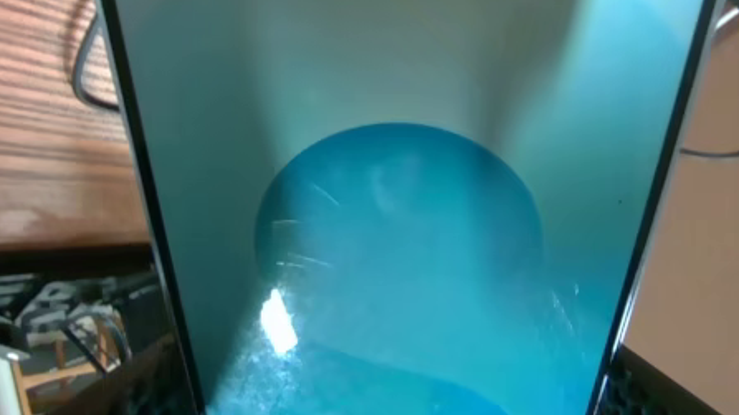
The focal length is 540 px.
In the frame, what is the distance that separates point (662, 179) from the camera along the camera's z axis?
7.0cm

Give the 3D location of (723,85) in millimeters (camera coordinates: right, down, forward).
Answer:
(463, -160, 667)

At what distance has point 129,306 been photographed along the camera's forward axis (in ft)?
1.444

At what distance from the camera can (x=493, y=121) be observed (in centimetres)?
7.0

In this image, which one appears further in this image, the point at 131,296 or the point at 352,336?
the point at 131,296

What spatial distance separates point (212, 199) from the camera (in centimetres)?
7.8

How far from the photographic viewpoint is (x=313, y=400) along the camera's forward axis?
9.6cm

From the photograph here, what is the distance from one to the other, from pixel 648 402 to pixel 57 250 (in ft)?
1.357

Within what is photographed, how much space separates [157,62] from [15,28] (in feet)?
0.667

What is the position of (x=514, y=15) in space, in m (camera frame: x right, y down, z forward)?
(0.018, -0.023, 0.063)

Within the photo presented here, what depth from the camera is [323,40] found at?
0.066 m

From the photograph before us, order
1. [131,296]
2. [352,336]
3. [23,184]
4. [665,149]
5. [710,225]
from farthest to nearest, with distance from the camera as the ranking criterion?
1. [710,225]
2. [131,296]
3. [23,184]
4. [352,336]
5. [665,149]

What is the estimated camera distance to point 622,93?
6.6 centimetres

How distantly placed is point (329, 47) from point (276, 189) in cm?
2.2

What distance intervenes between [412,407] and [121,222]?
1.183 ft

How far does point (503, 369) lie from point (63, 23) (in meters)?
0.235

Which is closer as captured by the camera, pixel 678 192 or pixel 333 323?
pixel 333 323

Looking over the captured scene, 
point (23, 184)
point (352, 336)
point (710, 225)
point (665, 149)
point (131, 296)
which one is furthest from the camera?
point (710, 225)

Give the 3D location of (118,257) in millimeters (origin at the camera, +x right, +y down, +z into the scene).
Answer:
(-193, 38, 424)

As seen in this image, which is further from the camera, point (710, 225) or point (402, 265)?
point (710, 225)

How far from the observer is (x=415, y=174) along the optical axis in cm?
7.4

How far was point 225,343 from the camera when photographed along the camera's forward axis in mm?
90
